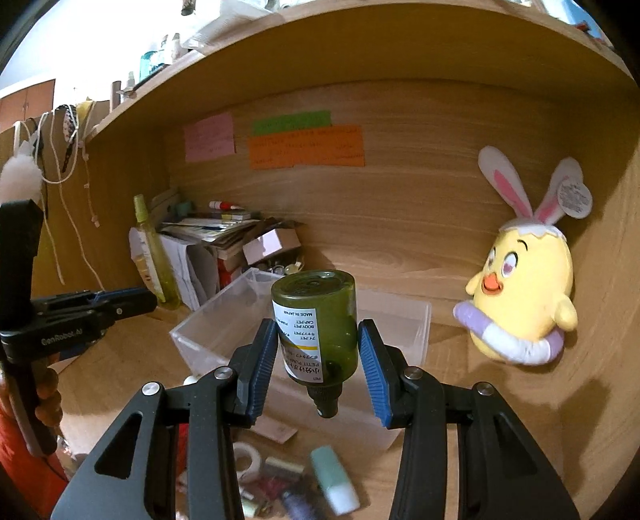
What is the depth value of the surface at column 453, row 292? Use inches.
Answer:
Roughly 14.7 inches
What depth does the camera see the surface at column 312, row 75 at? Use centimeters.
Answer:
Roughly 24.5 centimeters
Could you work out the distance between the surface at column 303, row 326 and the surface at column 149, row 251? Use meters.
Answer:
Roughly 0.378 meters
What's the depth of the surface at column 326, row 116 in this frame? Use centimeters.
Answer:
Roughly 32.9 centimeters
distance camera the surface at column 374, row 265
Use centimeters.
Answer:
Roughly 41.4 centimeters
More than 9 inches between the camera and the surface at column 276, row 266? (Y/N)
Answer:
Y
